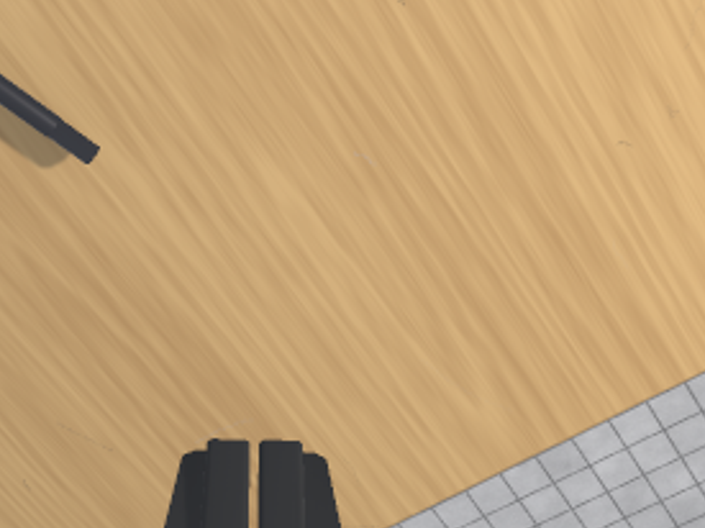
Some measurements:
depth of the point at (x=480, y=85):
9.3 inches
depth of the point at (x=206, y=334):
10.2 inches
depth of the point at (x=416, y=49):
9.1 inches
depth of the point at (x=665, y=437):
55.3 inches
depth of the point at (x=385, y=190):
9.6 inches
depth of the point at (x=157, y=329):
10.2 inches
